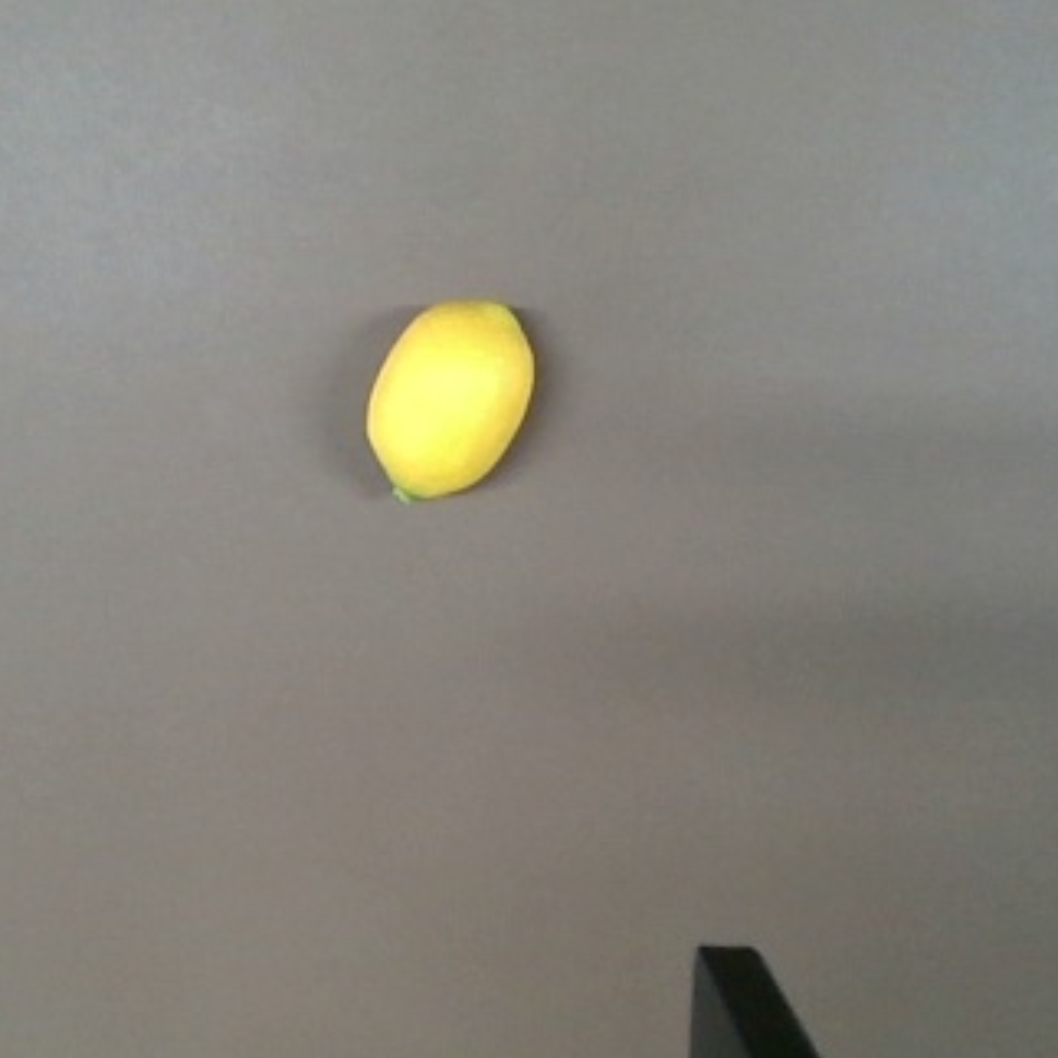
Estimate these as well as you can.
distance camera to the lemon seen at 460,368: 512 mm.
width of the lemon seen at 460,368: 65 mm.
